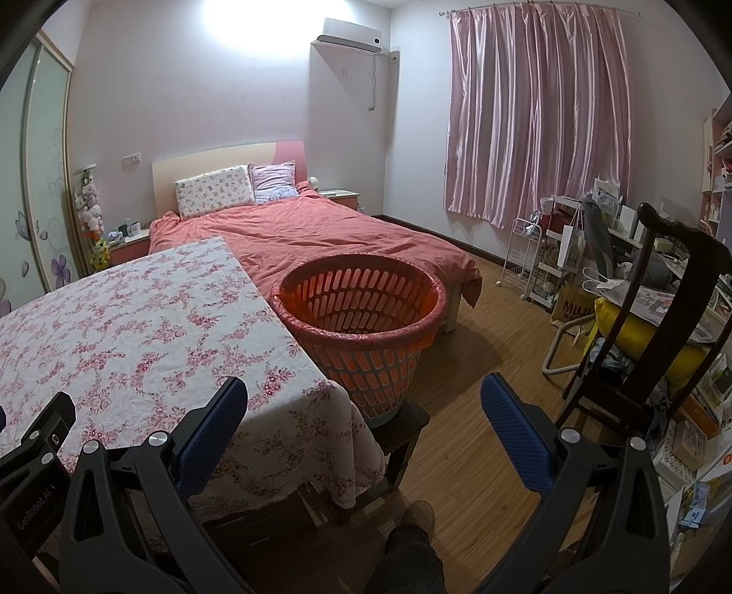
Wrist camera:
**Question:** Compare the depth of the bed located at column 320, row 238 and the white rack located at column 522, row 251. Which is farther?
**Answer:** white rack

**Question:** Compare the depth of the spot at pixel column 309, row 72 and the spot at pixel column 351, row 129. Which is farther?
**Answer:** spot at pixel column 351, row 129

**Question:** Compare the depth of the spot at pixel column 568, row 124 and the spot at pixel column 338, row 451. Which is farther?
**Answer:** spot at pixel column 568, row 124

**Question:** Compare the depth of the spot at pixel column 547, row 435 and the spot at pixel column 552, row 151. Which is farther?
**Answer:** spot at pixel column 552, row 151

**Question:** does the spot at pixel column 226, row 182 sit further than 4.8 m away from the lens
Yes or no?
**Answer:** No.

